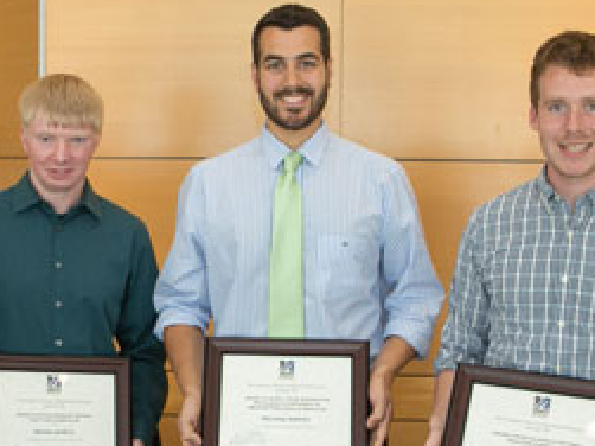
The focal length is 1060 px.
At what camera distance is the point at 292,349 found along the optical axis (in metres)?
2.33

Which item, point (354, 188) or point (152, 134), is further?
point (152, 134)

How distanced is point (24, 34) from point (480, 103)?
2209 millimetres

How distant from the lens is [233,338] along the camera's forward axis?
2355 mm

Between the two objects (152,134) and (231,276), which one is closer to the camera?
(231,276)

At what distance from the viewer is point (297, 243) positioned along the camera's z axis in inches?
102

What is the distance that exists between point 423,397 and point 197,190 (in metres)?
1.69

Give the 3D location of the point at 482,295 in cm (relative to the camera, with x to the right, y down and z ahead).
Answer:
(41, 16, 240)

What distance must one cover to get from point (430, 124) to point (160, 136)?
0.99 m

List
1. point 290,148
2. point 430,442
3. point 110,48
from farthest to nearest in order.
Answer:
point 110,48 → point 290,148 → point 430,442

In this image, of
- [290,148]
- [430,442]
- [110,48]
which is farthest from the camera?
[110,48]

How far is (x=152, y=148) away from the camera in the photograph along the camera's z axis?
155 inches

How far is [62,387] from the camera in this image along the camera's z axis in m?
2.34

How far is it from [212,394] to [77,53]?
6.56ft

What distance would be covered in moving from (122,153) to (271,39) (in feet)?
5.06

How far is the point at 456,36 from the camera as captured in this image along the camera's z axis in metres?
3.95

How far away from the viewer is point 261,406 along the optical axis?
7.63 feet

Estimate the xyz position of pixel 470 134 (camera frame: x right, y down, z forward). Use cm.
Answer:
(62, -32, 396)

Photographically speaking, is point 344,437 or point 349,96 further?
point 349,96

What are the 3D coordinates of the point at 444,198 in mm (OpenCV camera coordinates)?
(534, -88, 3964)

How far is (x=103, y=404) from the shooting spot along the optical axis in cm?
237

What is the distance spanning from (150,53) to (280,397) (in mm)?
1967

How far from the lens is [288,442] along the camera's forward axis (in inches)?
91.4
